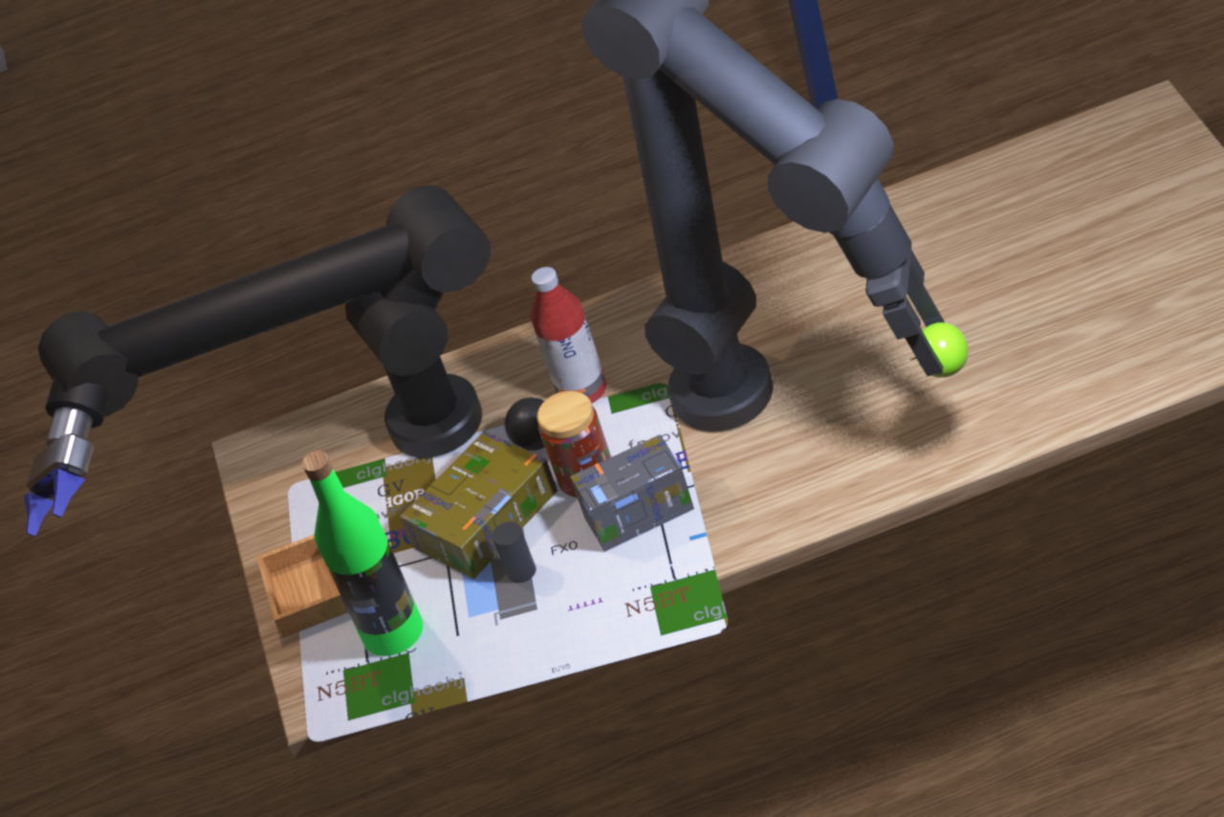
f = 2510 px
From the camera, how far is the point at (568, 441), in m? -> 2.99
Let me know the depth of the point at (549, 480). [m] -> 3.06
How far would I have to move to get from the box seen at (477, 502) to the jar seen at (571, 436) in a straight line, in m? -> 0.14
Checking: how far is the bottle seen at (565, 338) from the point at (549, 480), in m? -> 0.18
Distance of the point at (792, 227) relative to the point at (961, 561), in m? -> 0.72
Where along the depth axis is the jar seen at (571, 436), counting from the camera, in m? -> 2.99
Is the bottle seen at (565, 338) nearer the camera than the point at (961, 561), or is it the reverse? -> bottle seen at (565, 338)
